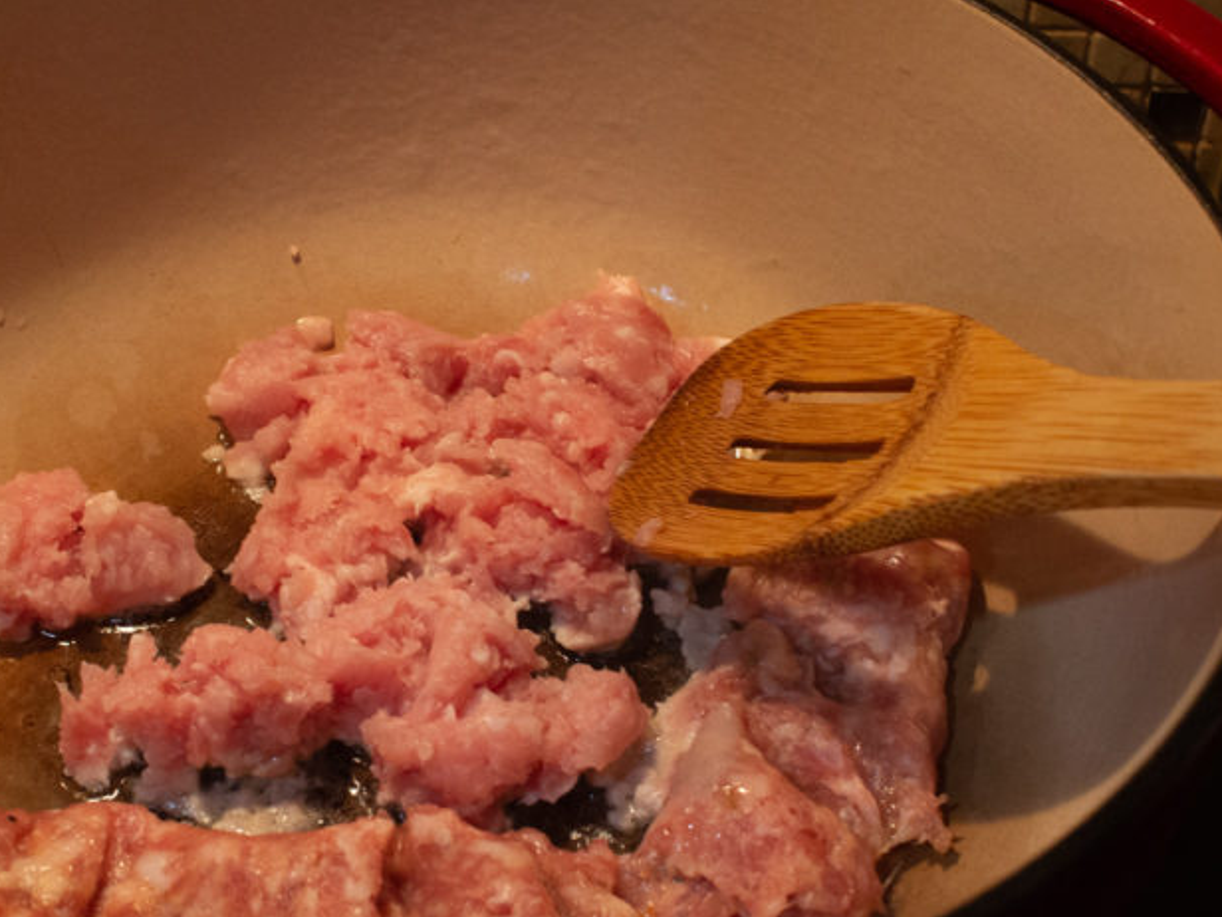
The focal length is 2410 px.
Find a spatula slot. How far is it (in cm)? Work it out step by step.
Pixel: (804, 449)
Opposite edges: (731, 449), (883, 447)
Size in pixels = sqrt((883 - 731)^2 + (449 - 447)^2) = 152 px
Physical size: about 2.6 cm
Distance from the camera = focal length * physical size / size in pixels = 2410 * 2.6 / 152 = 41.2 cm
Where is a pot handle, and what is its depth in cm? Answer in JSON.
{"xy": [1209, 76], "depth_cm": 40.9}
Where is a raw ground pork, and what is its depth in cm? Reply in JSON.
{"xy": [449, 721], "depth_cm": 39.8}
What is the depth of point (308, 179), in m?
0.495
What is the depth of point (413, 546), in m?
0.437
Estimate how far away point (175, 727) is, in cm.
40.1
